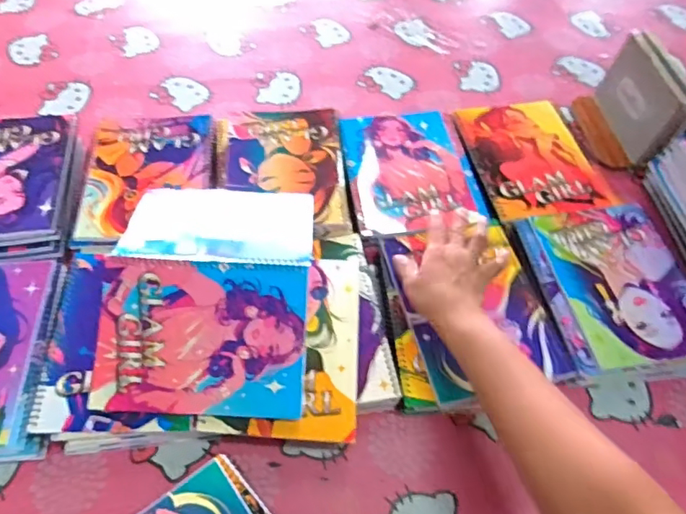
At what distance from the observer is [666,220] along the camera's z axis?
0.694 m

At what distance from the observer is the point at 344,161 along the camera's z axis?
27.01 inches

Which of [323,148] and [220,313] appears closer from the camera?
[220,313]

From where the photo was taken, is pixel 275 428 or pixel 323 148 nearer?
pixel 275 428

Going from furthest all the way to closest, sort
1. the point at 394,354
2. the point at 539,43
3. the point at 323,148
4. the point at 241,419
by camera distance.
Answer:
the point at 539,43 → the point at 323,148 → the point at 394,354 → the point at 241,419

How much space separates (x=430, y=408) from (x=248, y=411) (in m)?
0.177

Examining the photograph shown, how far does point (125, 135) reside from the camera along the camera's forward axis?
678mm

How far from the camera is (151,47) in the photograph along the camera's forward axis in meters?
0.856

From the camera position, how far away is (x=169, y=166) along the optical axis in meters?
0.658

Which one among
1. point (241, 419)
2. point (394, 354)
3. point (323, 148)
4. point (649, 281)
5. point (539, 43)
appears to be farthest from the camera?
point (539, 43)

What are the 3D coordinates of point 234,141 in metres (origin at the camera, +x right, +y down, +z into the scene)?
(-0.144, -0.152, 0.691)

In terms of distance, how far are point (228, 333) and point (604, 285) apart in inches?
16.44

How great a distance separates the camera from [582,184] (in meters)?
0.690

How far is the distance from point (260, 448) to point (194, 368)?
0.340ft

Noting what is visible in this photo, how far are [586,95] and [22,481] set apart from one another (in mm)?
899

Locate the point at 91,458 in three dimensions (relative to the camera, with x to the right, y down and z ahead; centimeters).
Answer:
(-24.3, 19.5, 49.9)

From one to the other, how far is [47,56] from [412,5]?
0.633m

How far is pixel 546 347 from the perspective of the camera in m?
0.560

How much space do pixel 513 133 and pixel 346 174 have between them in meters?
0.253

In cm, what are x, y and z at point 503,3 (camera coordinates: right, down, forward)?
(29.2, -46.3, 98.7)

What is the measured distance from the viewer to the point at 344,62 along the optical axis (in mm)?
866

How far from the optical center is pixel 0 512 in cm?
46.8

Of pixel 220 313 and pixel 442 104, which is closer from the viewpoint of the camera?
pixel 220 313
